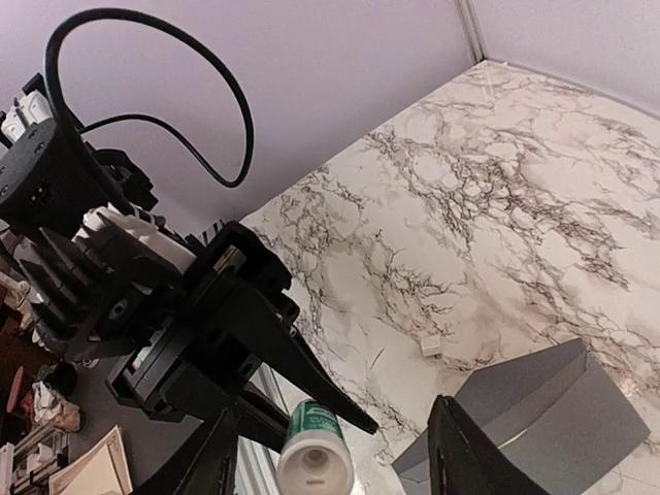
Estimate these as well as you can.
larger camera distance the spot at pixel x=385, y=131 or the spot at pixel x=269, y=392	spot at pixel x=385, y=131
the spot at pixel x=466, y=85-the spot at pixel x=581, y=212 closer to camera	spot at pixel x=581, y=212
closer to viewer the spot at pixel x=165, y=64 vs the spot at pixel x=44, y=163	spot at pixel x=44, y=163
